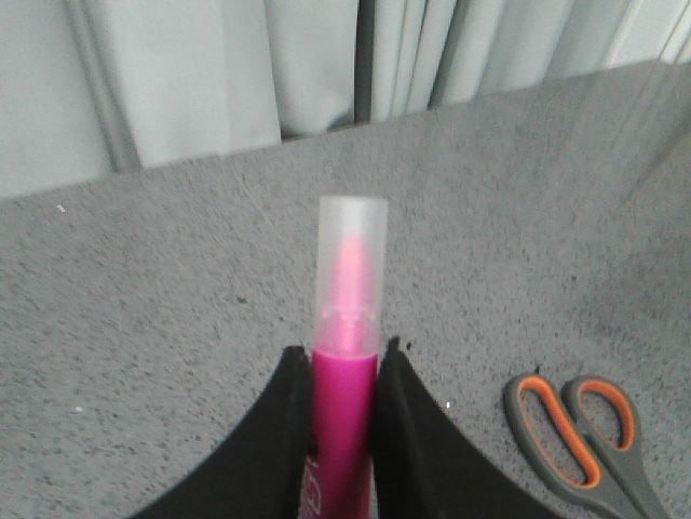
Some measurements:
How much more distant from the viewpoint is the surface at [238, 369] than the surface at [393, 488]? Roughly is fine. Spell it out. Twenty-two centimetres
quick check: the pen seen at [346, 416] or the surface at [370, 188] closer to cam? The pen seen at [346, 416]
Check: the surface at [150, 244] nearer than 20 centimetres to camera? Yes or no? No
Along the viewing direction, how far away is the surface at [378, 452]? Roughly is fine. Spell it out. Ten centimetres
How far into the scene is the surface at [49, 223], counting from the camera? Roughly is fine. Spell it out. Thirty-seven centimetres
